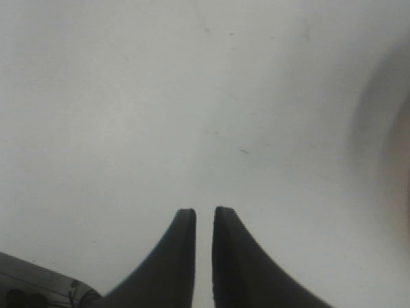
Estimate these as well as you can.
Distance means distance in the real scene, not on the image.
Pixel (43, 164) and pixel (372, 194) are 22.7 cm apart.
Comparing how far pixel (178, 12) and pixel (43, 164) are from the camera, the farther is pixel (43, 164).
Between pixel (261, 290) and pixel (345, 165), the nearer to the camera turns out to be pixel (261, 290).
Measured from the camera, pixel (363, 140) is 22.4 cm away.
